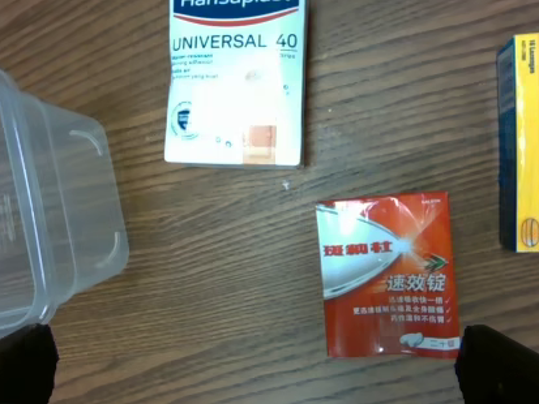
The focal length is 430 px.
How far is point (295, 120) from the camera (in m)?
0.232
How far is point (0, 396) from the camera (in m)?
0.077
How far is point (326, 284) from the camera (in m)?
0.234
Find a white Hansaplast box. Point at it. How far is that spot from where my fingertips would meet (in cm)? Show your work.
Where the fingertips would meet: pixel (249, 349), depth: about 9.5 cm
White Hansaplast box: pixel (238, 14), depth: about 23.5 cm
Ahead = object depth - fingertip depth = 23.5 - 9.5 = 14.0 cm
Right of the fingertips: about -0.7 cm
Down from the fingertips: about -13.4 cm
Straight-line distance = sqrt(ahead^2 + right^2 + down^2) = sqrt(14.0^2 + (-0.7)^2 + (-13.4)^2) = 19.4 cm
